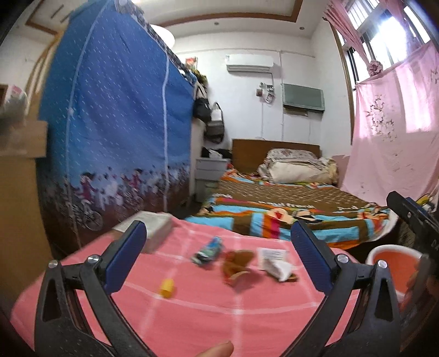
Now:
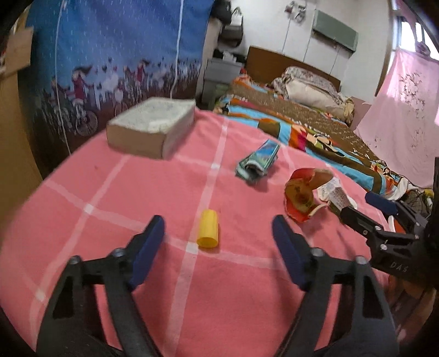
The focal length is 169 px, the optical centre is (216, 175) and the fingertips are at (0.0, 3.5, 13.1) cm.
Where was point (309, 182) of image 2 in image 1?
[233, 260]
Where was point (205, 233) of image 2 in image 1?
[164, 288]
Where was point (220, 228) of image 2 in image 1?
[176, 289]
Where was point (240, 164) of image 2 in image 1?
[194, 255]
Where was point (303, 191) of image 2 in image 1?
[232, 266]
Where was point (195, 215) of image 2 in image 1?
[161, 282]
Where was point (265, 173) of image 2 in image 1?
[210, 258]
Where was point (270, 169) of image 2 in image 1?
[218, 256]
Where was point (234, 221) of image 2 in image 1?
[186, 286]
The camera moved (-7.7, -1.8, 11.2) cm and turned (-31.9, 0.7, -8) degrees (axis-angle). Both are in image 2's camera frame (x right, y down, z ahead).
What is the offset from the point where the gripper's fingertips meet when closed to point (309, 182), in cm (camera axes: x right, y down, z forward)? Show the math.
Same point in image 1: (233, 260)
Lens distortion: too large to triangulate
Estimated depth ~ 14.3 cm
Right of the camera ~ 8.8 cm
Down from the camera ~ 0.7 cm
Offset = (right, down, depth) - fingertips = (8.8, 0.7, 14.3) - (0.0, 3.5, 13.1) = (8.8, -2.8, 1.2) cm
Between the fingers? no
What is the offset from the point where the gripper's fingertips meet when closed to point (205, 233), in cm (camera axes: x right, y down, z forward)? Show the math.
Same point in image 1: (164, 288)
Lens distortion: too large to triangulate
Estimated depth ~ 11.4 cm
Right of the camera ~ -0.8 cm
Down from the camera ~ 4.1 cm
Offset = (right, down, depth) - fingertips = (-0.8, 4.1, 11.4) - (0.0, 3.5, 13.1) = (-0.8, 0.6, -1.7) cm
Between the fingers? yes
